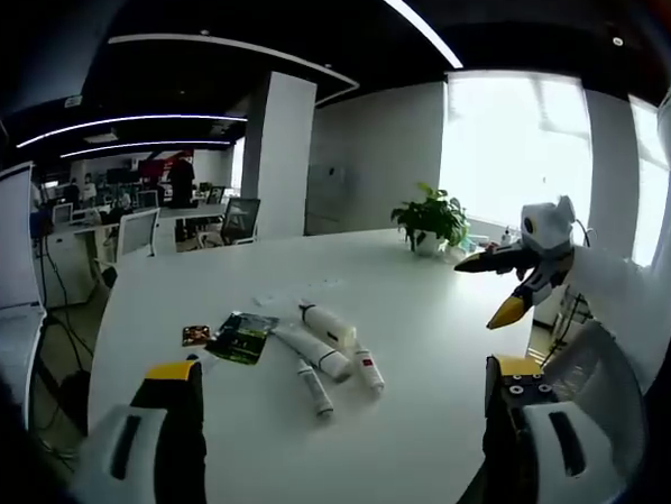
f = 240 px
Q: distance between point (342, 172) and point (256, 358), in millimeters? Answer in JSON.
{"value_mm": 3510}
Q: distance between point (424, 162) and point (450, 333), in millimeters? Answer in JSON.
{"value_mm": 2579}
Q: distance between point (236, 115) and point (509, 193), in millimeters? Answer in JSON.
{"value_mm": 5454}
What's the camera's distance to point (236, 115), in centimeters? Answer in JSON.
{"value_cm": 444.9}
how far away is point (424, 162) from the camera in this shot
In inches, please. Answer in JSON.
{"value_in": 101.3}
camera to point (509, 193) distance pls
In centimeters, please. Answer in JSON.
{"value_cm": 192.1}
